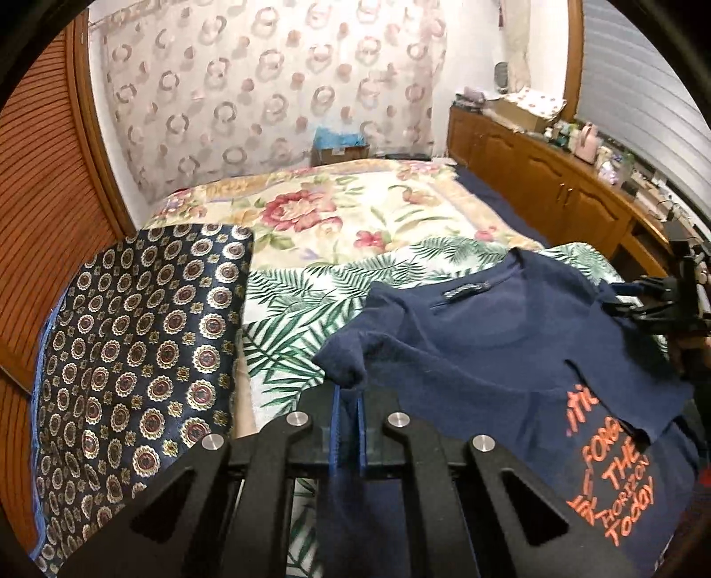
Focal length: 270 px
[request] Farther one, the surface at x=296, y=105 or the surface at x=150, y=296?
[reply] The surface at x=296, y=105.
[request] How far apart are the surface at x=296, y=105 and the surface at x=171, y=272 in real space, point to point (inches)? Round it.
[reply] 67 in.
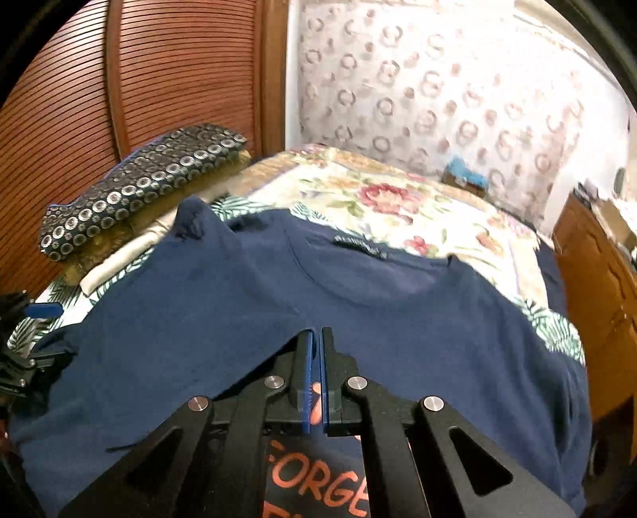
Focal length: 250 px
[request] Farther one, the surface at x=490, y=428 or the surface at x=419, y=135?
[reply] The surface at x=419, y=135.
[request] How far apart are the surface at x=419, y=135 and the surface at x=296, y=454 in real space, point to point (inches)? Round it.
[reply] 75 in.
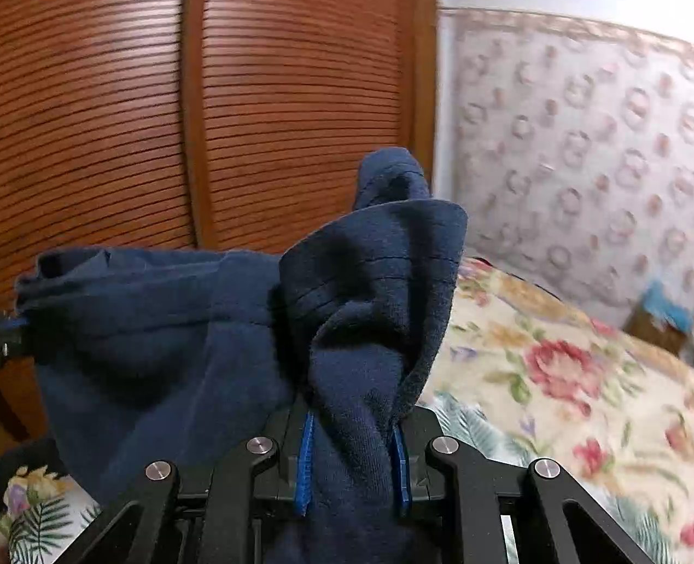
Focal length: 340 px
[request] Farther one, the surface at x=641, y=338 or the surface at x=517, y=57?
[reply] The surface at x=517, y=57.
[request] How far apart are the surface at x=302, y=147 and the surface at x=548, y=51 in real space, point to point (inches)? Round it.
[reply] 57 in.
